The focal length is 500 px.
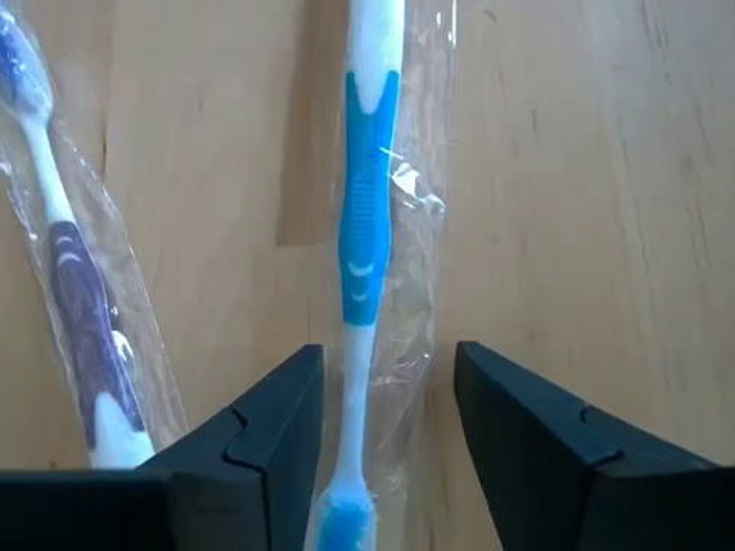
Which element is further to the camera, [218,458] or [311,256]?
[311,256]

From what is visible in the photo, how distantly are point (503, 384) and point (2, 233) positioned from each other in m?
0.128

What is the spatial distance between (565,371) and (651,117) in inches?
2.14

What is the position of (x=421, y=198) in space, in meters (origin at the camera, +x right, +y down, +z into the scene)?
(0.012, -0.017, 0.107)

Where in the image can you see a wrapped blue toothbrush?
(366,230)

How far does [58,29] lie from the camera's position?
13.4cm

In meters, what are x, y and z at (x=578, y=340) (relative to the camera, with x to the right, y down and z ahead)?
(0.041, 0.013, 0.097)

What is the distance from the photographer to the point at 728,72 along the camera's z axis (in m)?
0.101

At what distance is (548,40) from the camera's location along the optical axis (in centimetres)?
10.8

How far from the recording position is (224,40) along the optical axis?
0.406ft

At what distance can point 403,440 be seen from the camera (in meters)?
0.101

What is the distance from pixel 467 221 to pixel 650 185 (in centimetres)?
3.6

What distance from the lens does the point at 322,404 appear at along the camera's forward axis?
0.324 feet

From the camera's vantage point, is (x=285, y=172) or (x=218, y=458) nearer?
(x=218, y=458)

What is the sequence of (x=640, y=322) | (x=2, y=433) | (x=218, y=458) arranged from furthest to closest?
(x=2, y=433)
(x=640, y=322)
(x=218, y=458)

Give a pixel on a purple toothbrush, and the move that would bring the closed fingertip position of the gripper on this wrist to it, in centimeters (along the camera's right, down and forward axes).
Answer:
(66, 291), offset (-7.9, -1.4, 0.5)

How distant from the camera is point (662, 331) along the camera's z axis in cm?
9.4

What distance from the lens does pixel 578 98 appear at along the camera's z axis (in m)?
0.105

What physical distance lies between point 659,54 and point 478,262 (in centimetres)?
5.7
